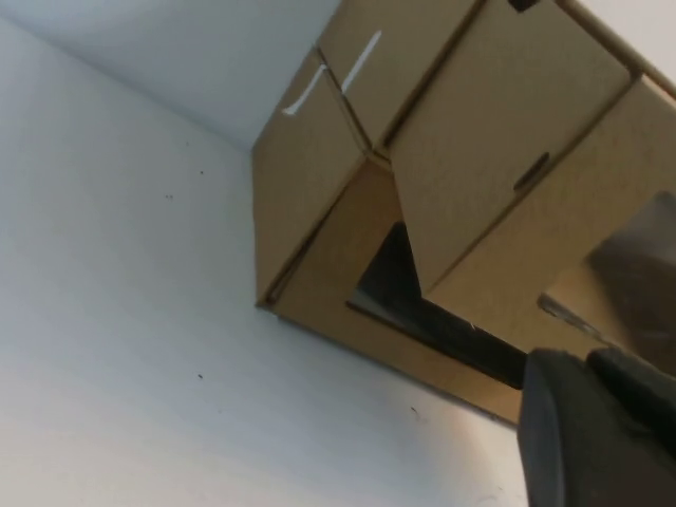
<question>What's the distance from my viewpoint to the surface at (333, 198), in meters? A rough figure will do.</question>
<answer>0.43 meters.</answer>
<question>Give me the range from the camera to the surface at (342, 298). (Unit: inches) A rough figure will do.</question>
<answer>18 inches.</answer>
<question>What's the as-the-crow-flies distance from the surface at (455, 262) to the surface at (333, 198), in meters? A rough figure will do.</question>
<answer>0.14 meters.</answer>
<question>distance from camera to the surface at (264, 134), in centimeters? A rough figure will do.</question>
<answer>71 centimeters.</answer>
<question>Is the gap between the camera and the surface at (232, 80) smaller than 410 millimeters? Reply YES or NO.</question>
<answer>NO.</answer>
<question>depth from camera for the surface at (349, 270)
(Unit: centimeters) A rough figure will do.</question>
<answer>44 centimeters.</answer>
